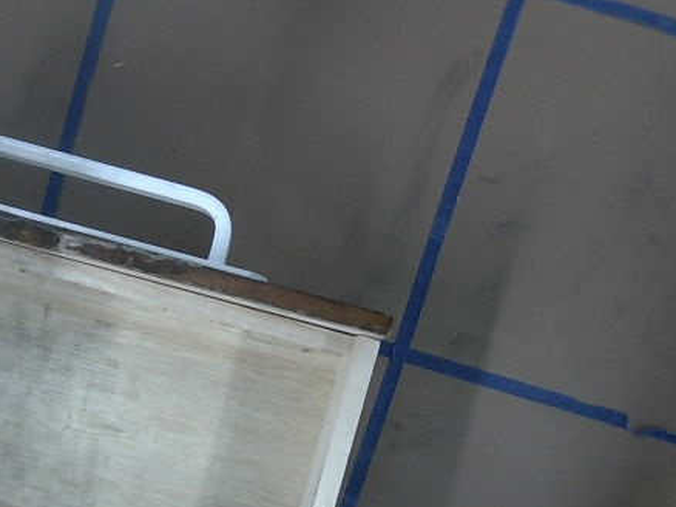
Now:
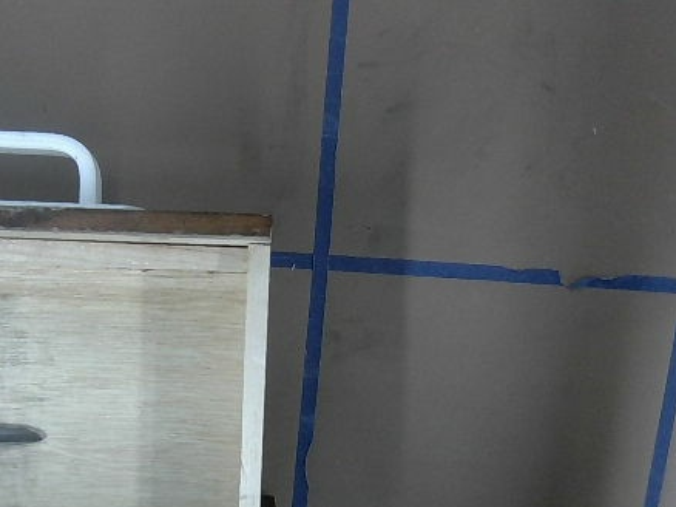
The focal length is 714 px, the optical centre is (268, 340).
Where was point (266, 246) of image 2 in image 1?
[377, 341]
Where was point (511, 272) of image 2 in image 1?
[580, 405]
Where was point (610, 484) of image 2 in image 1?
out of view
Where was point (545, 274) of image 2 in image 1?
[613, 415]
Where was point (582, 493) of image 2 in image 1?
out of view
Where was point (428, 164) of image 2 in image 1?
[523, 284]
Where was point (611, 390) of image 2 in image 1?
out of view
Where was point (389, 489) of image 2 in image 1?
out of view
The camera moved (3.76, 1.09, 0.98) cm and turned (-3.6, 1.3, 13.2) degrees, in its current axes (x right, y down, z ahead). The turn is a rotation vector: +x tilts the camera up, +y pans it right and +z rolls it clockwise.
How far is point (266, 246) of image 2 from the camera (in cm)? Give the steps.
In image 1: (377, 341)
Lens distortion: small
With the camera's turn undone = (377, 341) rotated by (3.6, -1.3, -13.2) degrees = (353, 273)
Parallax in x = 353 - 266 = 87 px
Pixels from centre = 353 - 268 = 85 px
Depth = (focal length * move right - pixels from centre * move ahead) / parallax = (714 * 3.76 - 85 * 0.98) / 87 = (2684.64 - 83.3) / 87 = 2601.34 / 87 = 29.9 cm
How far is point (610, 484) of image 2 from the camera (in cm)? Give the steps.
In image 1: out of view, so can't triangulate
Depth by eye: about 48.2 cm
